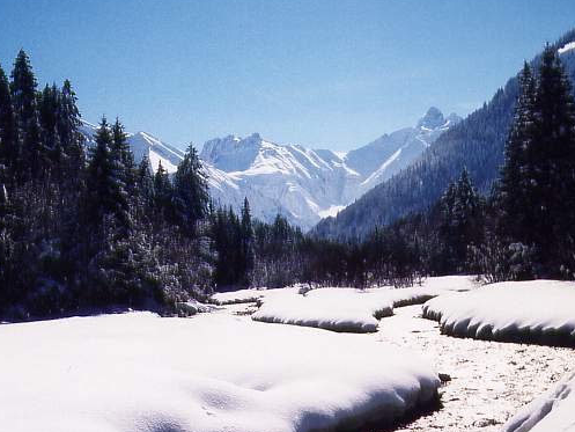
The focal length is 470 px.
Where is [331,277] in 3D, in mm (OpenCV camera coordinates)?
(6468, 8929, 68979)

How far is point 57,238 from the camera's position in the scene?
2953 cm

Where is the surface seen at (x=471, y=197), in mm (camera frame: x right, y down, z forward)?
(22377, -2244, 56668)

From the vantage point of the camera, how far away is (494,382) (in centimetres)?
1124

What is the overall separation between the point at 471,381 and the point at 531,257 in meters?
22.1

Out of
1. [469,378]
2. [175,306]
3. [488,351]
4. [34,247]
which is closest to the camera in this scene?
[469,378]

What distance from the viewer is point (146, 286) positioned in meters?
31.7

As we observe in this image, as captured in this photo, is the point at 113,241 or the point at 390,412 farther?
the point at 113,241

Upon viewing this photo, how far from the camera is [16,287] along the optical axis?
1030 inches

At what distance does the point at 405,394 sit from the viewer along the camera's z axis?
31.2ft

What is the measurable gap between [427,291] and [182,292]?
19.6 metres

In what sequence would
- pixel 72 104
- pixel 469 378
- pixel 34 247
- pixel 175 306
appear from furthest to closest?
pixel 72 104 → pixel 175 306 → pixel 34 247 → pixel 469 378

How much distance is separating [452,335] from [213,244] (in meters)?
49.0

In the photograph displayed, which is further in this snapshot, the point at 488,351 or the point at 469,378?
the point at 488,351

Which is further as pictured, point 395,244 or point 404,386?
point 395,244

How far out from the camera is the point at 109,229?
101 ft

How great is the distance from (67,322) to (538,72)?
109 ft

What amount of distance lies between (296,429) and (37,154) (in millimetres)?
42040

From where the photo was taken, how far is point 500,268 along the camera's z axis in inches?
1349

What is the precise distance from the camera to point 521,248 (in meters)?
31.1

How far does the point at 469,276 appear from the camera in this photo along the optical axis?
157ft

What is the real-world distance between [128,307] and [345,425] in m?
24.8

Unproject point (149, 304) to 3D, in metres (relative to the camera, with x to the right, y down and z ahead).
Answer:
(-9.01, 5.78, 31.70)
